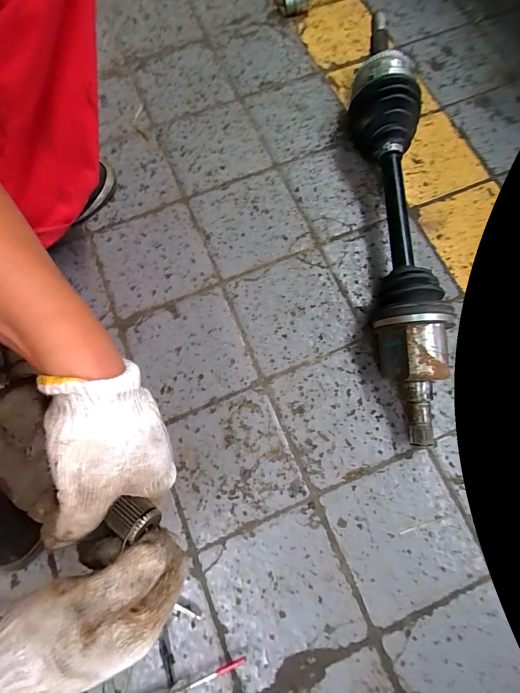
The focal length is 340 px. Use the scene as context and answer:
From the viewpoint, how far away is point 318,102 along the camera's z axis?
556 millimetres

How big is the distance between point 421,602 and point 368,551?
0.075m

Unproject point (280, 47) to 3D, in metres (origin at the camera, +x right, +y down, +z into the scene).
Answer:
(0.035, -0.510, 0.575)

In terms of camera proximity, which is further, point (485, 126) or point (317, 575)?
point (485, 126)

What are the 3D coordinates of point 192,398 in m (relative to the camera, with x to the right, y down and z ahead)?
(-0.088, 0.067, 0.439)

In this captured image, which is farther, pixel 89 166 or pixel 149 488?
pixel 89 166

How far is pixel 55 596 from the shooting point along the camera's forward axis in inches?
7.91

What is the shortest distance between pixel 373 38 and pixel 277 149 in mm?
204

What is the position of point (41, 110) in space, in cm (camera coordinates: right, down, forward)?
(-19.8, -21.4, 30.7)

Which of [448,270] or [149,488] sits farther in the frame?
[448,270]

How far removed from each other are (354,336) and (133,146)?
1.514 feet

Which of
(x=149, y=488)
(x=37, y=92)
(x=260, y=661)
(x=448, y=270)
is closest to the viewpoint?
(x=149, y=488)

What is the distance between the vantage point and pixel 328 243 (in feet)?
1.607

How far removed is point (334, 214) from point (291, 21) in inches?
15.05

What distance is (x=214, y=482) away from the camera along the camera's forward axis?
16.07 inches

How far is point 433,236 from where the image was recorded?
1.627ft

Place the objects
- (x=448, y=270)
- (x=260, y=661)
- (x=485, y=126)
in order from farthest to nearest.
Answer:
1. (x=485, y=126)
2. (x=448, y=270)
3. (x=260, y=661)

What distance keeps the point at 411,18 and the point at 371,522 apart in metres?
0.829

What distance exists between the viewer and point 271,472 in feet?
1.355

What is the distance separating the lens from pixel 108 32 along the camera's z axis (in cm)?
61.3

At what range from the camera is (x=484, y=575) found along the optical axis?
0.382 m

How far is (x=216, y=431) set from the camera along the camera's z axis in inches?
16.81

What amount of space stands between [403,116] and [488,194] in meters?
0.191
